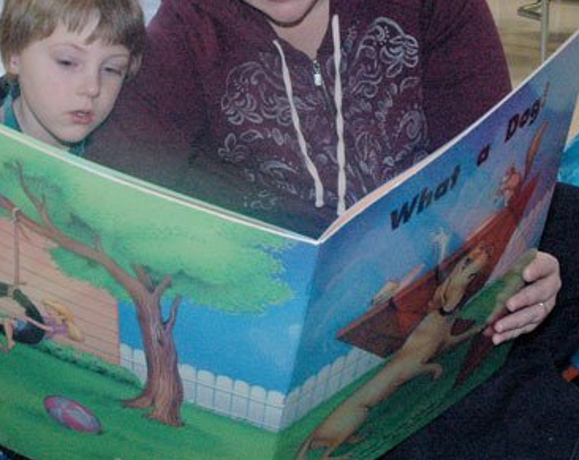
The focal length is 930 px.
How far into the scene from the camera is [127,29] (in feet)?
3.35

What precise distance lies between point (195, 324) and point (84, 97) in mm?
405

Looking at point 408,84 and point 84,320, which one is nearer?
point 84,320

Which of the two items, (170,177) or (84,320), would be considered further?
(170,177)

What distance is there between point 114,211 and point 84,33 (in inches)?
16.5

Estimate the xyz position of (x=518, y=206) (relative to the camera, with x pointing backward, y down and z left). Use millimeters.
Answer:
(-815, -21, -200)

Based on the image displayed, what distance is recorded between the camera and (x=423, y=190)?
0.66 meters

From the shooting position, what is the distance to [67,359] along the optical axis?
740 millimetres

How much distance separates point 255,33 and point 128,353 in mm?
479

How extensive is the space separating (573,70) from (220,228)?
1.24 ft

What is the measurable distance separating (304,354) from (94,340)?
0.56 ft

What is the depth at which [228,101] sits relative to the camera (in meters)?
1.07

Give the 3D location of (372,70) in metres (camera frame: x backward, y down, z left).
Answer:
(-1.07, -0.19, -0.10)

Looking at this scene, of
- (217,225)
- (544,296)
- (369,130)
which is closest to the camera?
(217,225)

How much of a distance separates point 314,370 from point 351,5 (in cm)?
53

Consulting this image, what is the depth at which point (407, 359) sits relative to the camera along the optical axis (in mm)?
784

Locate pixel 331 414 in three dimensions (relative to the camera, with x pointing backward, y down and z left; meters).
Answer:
(-0.74, 0.15, -0.03)

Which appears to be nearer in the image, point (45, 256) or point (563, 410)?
point (45, 256)

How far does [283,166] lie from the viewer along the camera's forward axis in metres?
1.09

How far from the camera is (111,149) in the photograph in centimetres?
99

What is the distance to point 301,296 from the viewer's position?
0.61 metres

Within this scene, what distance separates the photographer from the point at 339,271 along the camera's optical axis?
62 cm

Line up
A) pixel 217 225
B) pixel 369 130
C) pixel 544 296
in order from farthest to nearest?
pixel 369 130 > pixel 544 296 > pixel 217 225
